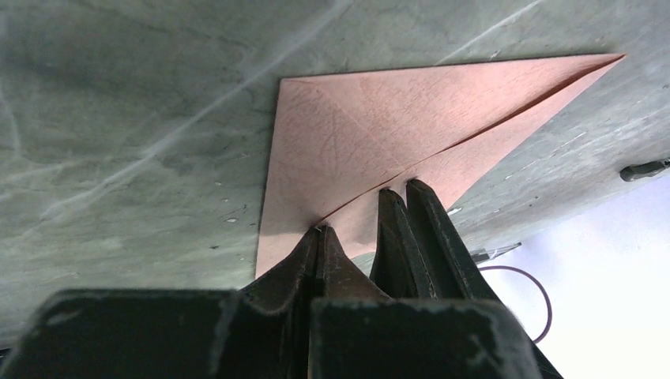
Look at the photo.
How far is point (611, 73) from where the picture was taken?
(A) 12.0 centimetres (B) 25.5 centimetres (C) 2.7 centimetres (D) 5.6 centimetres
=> A
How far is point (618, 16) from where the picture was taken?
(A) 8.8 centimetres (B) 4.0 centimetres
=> A
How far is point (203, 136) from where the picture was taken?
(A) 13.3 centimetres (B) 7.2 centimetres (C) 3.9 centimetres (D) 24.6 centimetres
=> B
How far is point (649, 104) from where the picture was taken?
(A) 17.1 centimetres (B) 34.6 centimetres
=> A
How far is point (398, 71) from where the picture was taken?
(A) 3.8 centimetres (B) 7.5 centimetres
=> B
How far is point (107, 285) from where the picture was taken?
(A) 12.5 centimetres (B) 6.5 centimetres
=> A
